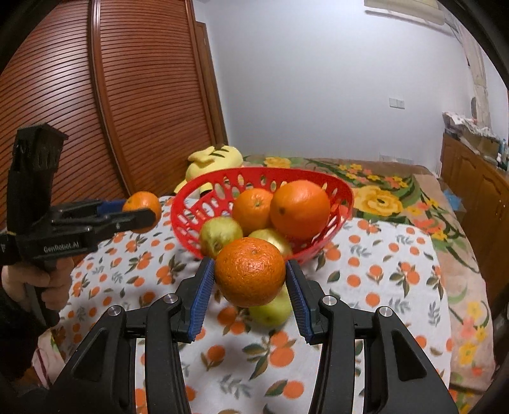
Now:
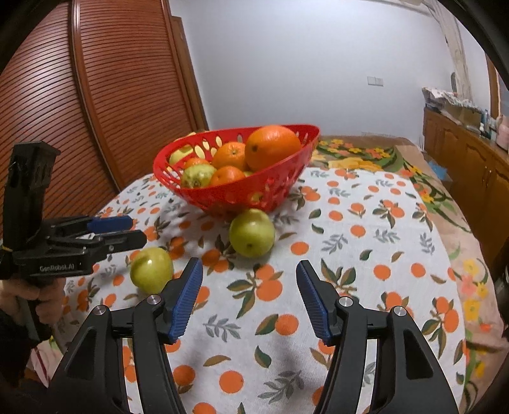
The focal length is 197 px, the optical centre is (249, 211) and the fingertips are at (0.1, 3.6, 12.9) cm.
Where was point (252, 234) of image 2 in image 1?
[272, 310]
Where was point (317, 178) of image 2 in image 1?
[340, 230]
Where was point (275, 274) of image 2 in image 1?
[289, 342]
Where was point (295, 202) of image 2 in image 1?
[315, 261]
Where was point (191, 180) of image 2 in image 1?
[212, 241]
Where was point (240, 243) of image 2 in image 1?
[259, 315]
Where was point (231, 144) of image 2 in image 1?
[255, 192]
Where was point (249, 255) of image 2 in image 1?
[266, 324]
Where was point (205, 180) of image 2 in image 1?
[226, 242]
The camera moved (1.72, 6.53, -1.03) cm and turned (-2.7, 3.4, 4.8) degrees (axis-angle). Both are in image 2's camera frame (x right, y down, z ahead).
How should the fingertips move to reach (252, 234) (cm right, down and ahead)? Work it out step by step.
Match in image 1: (272, 310)
Lens distortion: too large to triangulate
Depth by eye ~ 19.4 cm
Right of the camera = (x - centre x) * depth / focal length = (252 - 249) * 19.4 / 197 = 0.3 cm
Down from the camera = (y - centre y) * depth / focal length = (234 - 211) * 19.4 / 197 = 2.3 cm
From the fingertips = (right, down, depth) - fingertips = (0.3, 2.3, 19.4) - (0.1, 3.6, 12.9) = (0.2, -1.3, 6.5) cm
Between the fingers? no
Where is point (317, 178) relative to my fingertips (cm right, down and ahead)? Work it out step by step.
Match in image 1: (340, 230)
Lens distortion: too large to triangulate
Depth by eye ~ 33.5 cm
Right of the camera ~ 12.4 cm
Down from the camera ~ -5.9 cm
From the fingertips = (right, down, depth) - fingertips = (12.4, -5.9, 33.5) - (0.1, 3.6, 12.9) = (12.3, -9.5, 20.6) cm
Between the fingers? no
